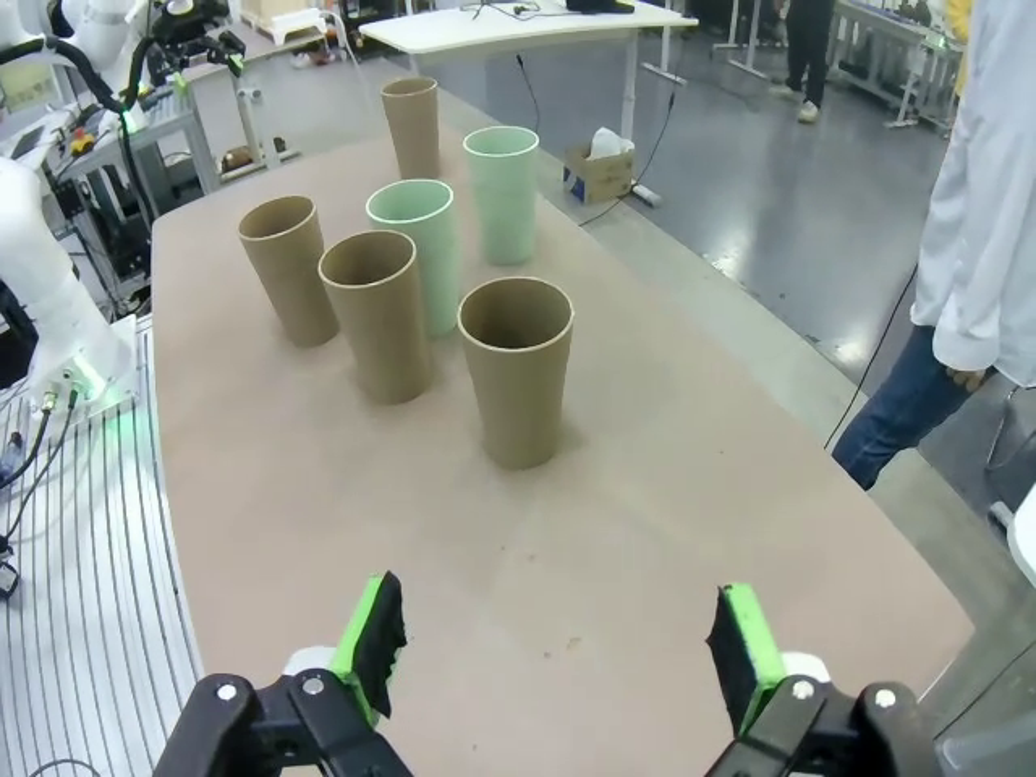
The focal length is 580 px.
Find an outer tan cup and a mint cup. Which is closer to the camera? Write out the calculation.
Outer tan cup: pixel (365, 259), depth ≈ 53.1 cm
Mint cup: pixel (502, 152), depth ≈ 67.2 cm
Compare the depths: 53.1 < 67.2
Closer to the camera: outer tan cup
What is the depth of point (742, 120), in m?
3.27
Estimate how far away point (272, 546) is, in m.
0.48
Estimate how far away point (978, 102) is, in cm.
52.2
